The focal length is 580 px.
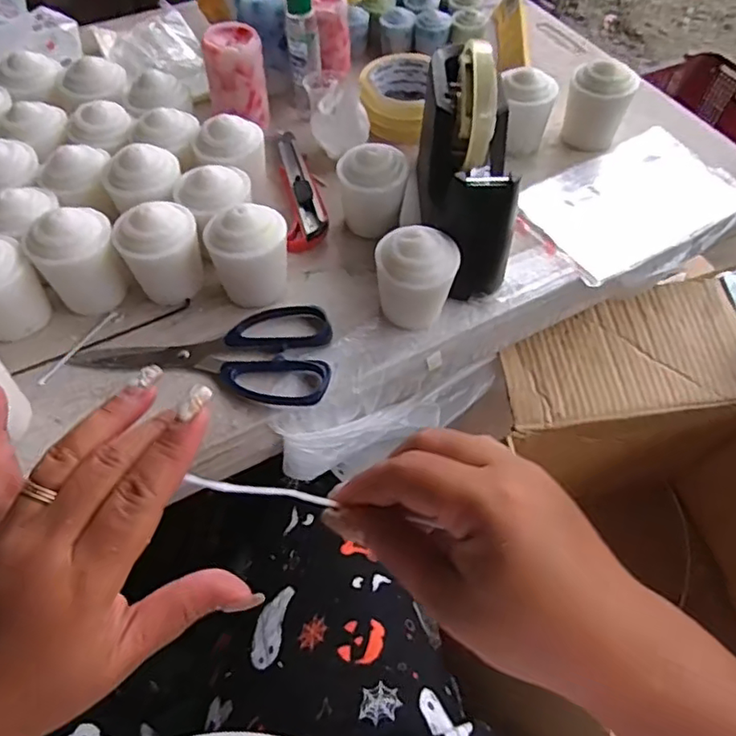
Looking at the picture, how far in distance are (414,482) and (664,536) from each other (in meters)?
0.58

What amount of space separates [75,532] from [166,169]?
1.059 feet

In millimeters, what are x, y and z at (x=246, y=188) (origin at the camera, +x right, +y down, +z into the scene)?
(-94, -139, 448)

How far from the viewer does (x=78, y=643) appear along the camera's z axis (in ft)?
0.67

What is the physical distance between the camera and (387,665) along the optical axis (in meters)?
0.41

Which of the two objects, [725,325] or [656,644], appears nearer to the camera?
[656,644]

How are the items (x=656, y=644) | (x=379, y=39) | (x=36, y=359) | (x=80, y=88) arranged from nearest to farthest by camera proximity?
(x=656, y=644) → (x=36, y=359) → (x=80, y=88) → (x=379, y=39)

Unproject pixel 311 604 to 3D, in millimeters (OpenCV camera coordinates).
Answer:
(-43, 179, 440)

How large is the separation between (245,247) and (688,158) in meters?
0.41

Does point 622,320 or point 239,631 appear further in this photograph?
point 622,320

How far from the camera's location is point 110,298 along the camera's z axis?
439mm

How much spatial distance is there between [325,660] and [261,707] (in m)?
0.05

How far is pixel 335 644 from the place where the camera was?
417 millimetres

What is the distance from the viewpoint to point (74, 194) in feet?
1.48

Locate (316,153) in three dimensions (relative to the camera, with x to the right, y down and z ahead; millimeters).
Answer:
(-49, -204, 552)

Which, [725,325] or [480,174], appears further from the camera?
[725,325]

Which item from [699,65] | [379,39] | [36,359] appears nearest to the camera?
[36,359]

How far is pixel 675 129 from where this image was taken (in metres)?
0.58

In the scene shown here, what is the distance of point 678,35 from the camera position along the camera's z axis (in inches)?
87.42

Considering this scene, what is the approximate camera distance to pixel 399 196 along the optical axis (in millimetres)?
466

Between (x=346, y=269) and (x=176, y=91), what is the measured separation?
0.23 meters

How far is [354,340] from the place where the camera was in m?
0.43

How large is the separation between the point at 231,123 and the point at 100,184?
4.41 inches
